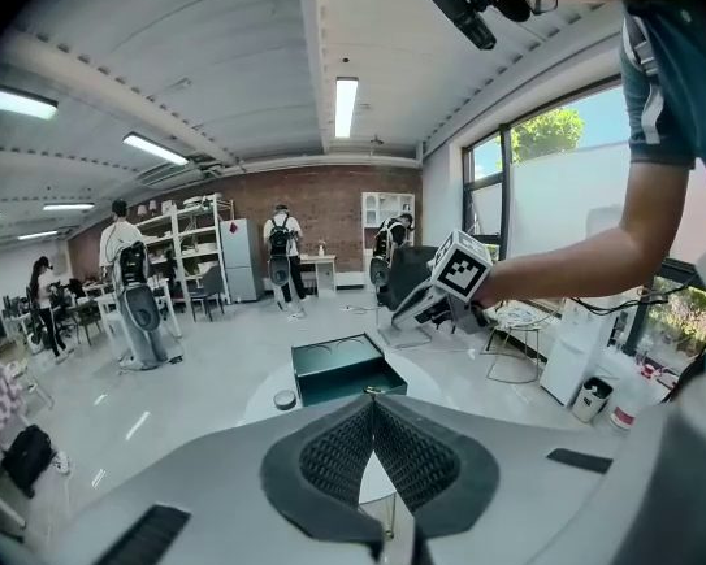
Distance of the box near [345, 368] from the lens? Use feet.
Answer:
1.6
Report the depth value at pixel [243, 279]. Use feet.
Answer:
11.9
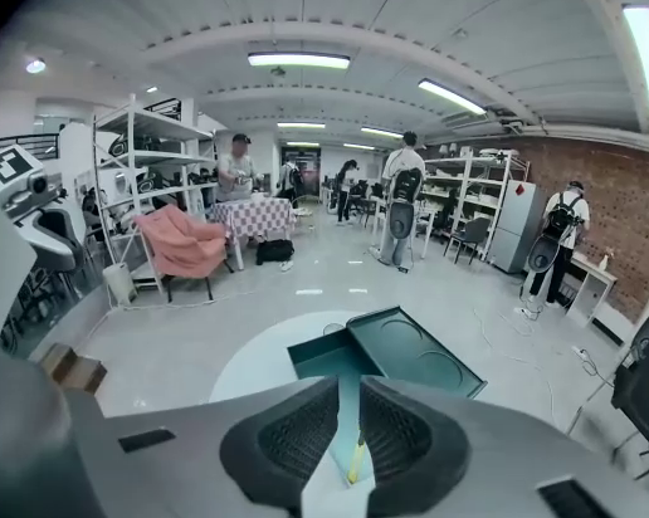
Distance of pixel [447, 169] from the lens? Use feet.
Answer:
14.9
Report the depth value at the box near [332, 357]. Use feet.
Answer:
1.2
